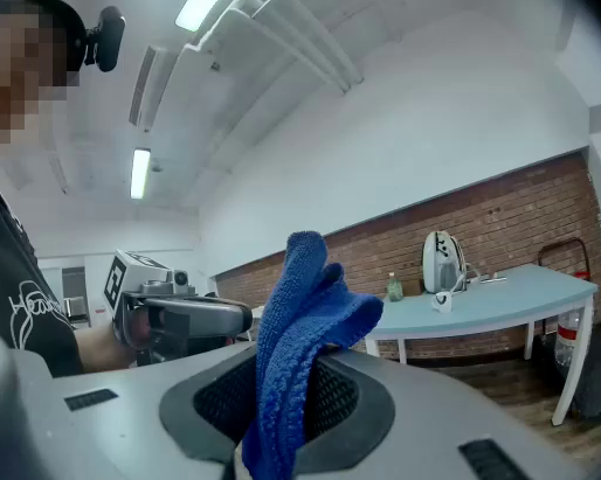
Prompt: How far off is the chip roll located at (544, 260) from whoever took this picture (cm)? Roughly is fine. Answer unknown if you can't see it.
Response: unknown

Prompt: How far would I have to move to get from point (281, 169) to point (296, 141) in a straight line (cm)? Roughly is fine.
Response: 38

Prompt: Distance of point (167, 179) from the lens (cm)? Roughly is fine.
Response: 260

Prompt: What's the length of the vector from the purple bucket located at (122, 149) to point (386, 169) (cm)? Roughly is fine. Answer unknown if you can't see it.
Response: unknown

